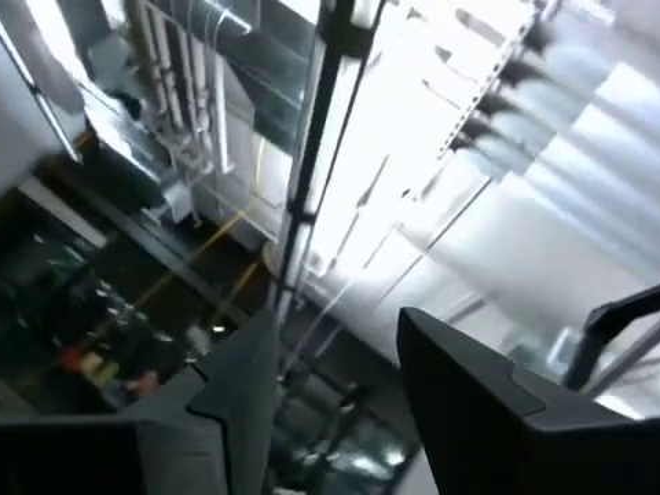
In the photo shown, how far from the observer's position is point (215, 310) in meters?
4.703

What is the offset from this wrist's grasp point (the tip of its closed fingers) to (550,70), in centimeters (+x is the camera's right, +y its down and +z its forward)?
(85.5, -70.9, 169.0)

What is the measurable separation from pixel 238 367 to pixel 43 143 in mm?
5271

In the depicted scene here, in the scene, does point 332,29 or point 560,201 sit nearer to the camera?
point 332,29

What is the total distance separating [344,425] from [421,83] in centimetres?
355.1

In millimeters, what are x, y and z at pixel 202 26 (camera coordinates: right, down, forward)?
(-725, -1255, 2487)

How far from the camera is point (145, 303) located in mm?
4558

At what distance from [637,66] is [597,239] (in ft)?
3.104

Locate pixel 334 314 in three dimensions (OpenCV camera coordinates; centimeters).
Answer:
(4.3, 72.0, 482.1)

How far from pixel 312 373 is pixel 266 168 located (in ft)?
7.264

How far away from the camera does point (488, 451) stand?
0.220 ft

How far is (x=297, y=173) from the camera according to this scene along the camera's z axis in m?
2.380

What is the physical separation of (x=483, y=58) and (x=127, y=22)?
253.9 centimetres

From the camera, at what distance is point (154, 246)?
4.733m

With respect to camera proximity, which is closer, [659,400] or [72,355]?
[659,400]

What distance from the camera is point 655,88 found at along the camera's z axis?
1.668 meters

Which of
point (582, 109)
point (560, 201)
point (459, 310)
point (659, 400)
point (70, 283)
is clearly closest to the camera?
point (582, 109)

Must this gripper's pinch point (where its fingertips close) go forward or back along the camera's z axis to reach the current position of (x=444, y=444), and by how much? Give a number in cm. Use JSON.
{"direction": "back", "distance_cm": 2.8}

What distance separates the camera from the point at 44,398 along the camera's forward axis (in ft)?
13.613

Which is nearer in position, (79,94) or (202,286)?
(79,94)

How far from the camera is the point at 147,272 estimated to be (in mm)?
4646

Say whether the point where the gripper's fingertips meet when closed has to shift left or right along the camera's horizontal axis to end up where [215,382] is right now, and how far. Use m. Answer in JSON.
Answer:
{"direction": "left", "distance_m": 0.020}

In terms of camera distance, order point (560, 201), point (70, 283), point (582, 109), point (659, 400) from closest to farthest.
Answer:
point (582, 109) < point (560, 201) < point (659, 400) < point (70, 283)

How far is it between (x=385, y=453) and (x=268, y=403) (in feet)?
16.191

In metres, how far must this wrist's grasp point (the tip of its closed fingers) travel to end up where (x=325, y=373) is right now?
4.707

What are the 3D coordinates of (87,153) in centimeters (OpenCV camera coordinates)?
(-275.8, -107.1, 485.6)

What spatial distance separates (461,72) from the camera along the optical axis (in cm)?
196.5
